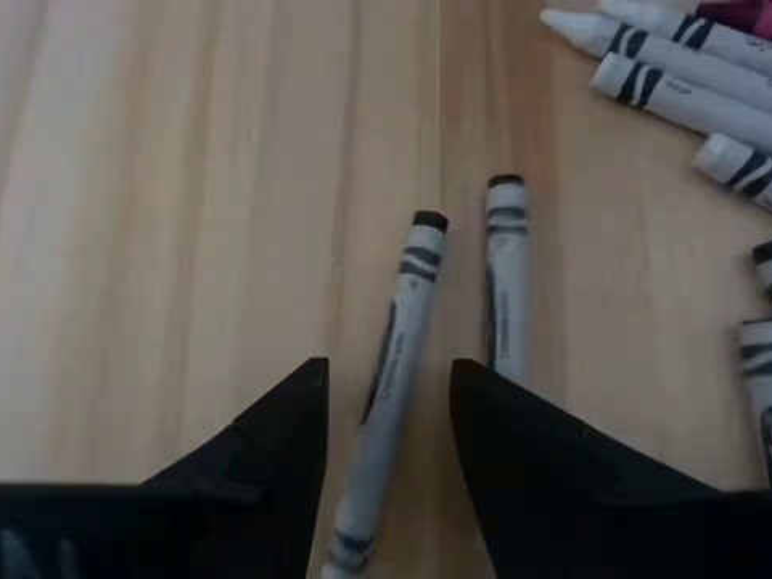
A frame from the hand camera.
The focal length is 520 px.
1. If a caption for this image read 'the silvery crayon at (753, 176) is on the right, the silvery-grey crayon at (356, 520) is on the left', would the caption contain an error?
No
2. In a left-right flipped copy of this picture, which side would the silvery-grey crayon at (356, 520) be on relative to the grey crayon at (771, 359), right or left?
Right
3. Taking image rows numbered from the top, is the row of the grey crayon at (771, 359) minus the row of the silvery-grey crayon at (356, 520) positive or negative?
Negative
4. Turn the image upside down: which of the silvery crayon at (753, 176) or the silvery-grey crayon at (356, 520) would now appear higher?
The silvery-grey crayon
